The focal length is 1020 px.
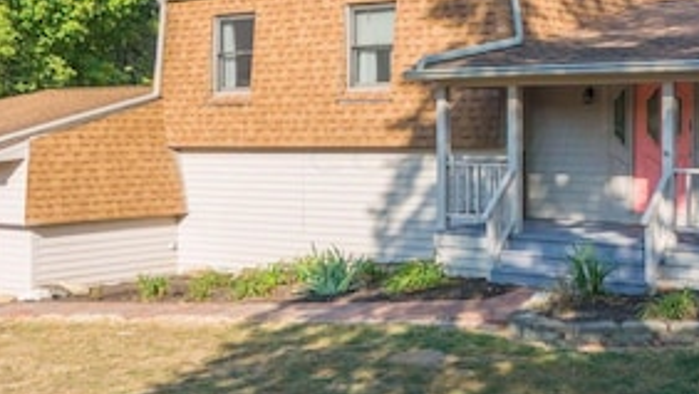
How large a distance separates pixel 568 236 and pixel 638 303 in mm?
2189

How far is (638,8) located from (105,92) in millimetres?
9726

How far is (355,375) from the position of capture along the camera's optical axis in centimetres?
861

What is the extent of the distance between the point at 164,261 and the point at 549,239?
22.9 ft

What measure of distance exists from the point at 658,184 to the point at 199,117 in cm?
767

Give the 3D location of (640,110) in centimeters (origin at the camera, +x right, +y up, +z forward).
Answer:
(385, 114, 1315)

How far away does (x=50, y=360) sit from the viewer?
1027 centimetres

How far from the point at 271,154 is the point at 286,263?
1.74m

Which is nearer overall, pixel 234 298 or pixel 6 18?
pixel 234 298

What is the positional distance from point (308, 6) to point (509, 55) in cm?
395

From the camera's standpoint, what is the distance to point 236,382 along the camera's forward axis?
8729mm

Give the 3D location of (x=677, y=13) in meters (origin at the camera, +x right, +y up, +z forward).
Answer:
(4.65, 2.60, 13.98)

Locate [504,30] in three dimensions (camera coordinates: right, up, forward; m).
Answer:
(2.05, 2.20, 13.29)

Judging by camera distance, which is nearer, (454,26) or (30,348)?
(30,348)

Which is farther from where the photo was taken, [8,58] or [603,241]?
[8,58]

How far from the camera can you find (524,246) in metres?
12.3

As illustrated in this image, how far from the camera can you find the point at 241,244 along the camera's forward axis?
53.5 feet

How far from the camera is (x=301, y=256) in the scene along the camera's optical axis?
1549 cm

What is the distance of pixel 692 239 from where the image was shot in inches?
458

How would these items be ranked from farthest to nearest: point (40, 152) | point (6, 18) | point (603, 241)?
point (6, 18) > point (40, 152) > point (603, 241)

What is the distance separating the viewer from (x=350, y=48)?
1482cm

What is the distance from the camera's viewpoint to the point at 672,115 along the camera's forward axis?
1094cm

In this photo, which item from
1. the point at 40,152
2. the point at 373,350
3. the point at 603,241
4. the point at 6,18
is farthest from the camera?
the point at 6,18
